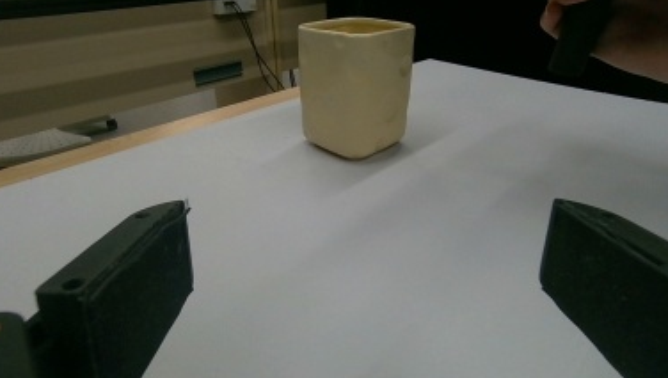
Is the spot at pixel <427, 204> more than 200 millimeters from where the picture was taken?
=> yes
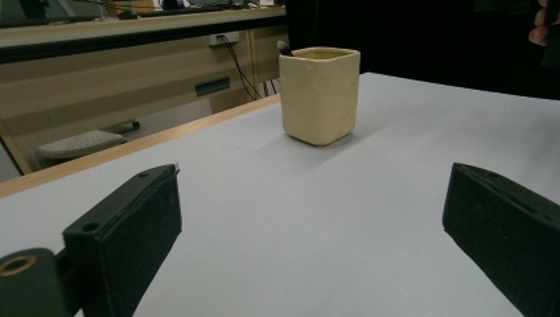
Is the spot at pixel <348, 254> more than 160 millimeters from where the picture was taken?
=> yes
